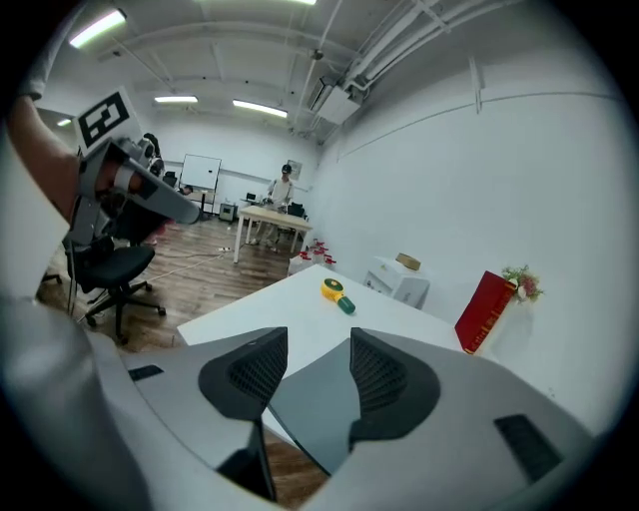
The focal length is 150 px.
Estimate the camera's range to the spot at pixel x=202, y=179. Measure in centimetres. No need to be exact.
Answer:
The spot at pixel x=202, y=179 sits about 346 cm away.
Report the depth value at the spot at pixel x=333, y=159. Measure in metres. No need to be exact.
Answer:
Roughly 3.10 m from the viewpoint.
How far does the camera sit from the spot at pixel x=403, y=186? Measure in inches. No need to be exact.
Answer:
Maybe 46 in.
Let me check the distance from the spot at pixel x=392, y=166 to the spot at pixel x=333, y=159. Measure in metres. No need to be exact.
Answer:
Roughly 2.19 m.
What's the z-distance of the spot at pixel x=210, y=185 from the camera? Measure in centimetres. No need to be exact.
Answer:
Around 360 cm.
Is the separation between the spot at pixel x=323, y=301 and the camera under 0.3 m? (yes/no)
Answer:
No
